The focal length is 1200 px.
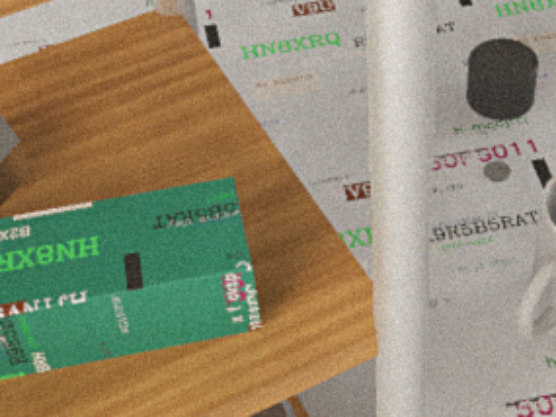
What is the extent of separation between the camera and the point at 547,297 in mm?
708

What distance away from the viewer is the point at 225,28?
3.089 feet

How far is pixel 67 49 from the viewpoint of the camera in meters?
0.584

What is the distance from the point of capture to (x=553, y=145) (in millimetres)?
831

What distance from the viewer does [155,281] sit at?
1.425 ft

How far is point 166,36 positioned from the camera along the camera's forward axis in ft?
1.922
